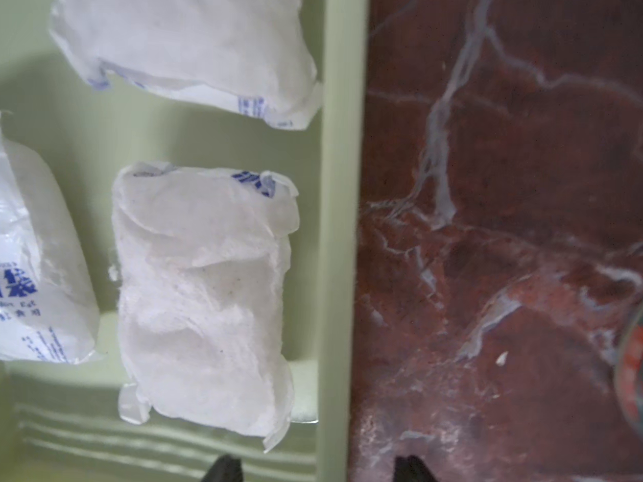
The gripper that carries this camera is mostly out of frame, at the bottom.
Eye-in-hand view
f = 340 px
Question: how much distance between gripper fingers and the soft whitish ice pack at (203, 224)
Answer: 7.6 centimeters

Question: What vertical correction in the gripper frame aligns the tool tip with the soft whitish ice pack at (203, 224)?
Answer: up: 5.2 centimeters

